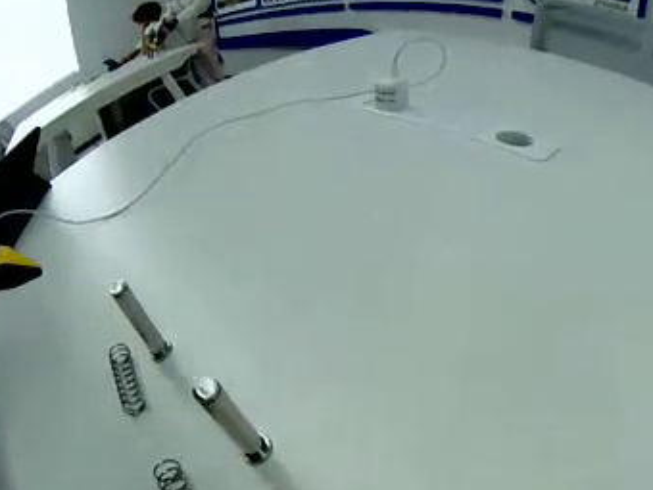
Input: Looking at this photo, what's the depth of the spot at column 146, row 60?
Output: It's 2124 millimeters away.
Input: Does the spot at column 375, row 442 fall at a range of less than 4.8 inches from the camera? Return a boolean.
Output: false
